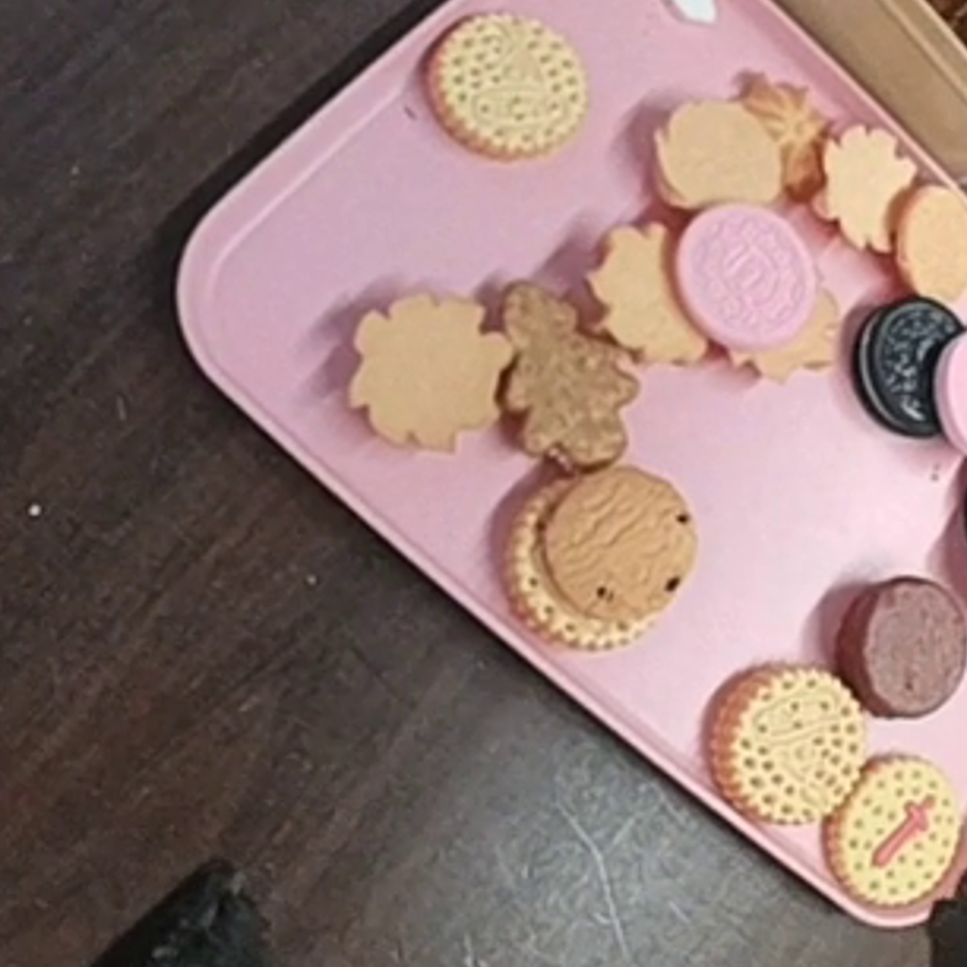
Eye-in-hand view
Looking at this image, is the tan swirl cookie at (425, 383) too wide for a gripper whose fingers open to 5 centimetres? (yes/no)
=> No
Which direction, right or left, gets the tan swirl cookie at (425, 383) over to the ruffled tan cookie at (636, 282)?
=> right
